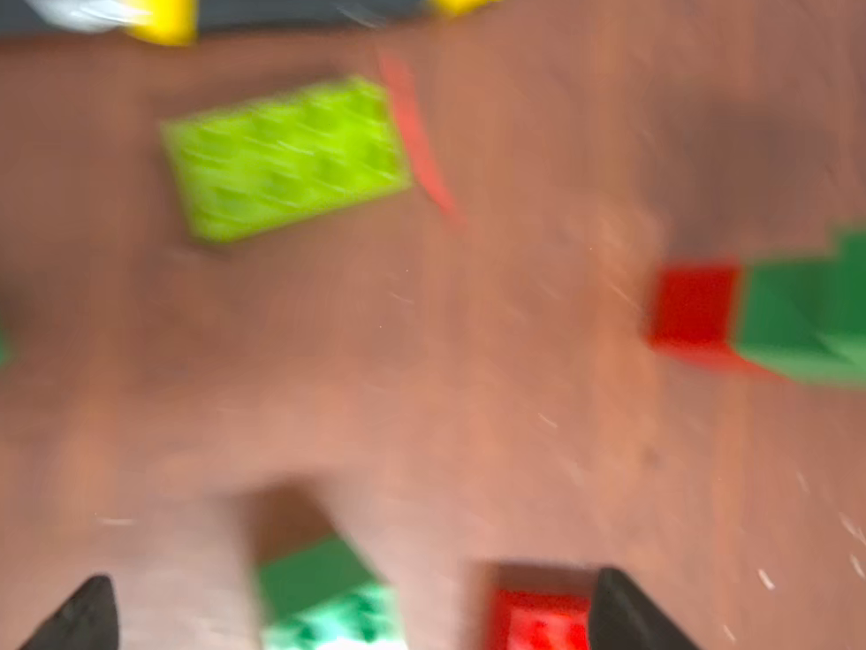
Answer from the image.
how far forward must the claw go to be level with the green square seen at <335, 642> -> Close to 3.1 centimeters.
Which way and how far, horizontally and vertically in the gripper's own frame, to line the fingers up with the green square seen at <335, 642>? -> Move 0.6 centimeters left and 6.3 centimeters down.
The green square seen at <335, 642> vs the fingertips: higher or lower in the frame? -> In the frame, the green square seen at <335, 642> appears lower than the fingertips.
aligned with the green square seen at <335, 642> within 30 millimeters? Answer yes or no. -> no
